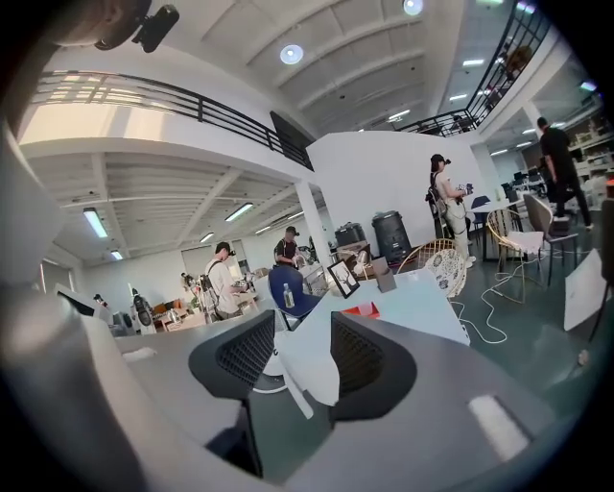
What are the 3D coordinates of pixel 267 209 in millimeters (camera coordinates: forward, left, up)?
(4475, 1213, 1071)

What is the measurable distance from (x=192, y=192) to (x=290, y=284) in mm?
2644

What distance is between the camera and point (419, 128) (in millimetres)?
3103

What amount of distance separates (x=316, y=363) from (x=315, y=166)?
410.5 cm

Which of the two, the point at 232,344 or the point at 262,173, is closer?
the point at 232,344

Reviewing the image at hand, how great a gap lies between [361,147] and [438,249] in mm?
3148

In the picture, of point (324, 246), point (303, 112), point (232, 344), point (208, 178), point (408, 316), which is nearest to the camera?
point (232, 344)

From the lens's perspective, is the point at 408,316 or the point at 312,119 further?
the point at 312,119

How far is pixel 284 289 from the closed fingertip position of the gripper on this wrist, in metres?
1.38

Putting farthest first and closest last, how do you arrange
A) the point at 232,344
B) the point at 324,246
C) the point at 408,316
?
the point at 324,246 > the point at 408,316 > the point at 232,344

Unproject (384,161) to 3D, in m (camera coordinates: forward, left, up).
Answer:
(2.769, -1.760, 1.801)

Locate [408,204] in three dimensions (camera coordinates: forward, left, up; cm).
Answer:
(267.5, -219.6, 82.1)

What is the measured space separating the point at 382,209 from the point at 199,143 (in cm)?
341.7

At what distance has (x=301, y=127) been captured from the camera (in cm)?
404.0

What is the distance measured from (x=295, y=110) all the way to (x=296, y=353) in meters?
5.77

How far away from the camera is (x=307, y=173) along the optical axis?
337.9 cm

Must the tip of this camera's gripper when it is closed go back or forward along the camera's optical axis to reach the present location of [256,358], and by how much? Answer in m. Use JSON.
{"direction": "back", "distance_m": 0.028}

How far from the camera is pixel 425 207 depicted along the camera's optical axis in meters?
2.50

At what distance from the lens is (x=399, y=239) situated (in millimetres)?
2378

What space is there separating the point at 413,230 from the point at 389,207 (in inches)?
27.81

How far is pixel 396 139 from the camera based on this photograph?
8.322ft

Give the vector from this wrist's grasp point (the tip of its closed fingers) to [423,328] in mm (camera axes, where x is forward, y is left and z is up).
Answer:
(221, -362, -204)

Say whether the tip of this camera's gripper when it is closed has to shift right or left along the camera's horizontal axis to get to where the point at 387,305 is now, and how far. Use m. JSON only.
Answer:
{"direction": "right", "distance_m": 0.355}

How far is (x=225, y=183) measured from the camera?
2.23 metres

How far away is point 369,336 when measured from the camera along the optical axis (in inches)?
2.66

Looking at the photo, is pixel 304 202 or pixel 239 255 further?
pixel 239 255

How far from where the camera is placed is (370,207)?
308.8 cm
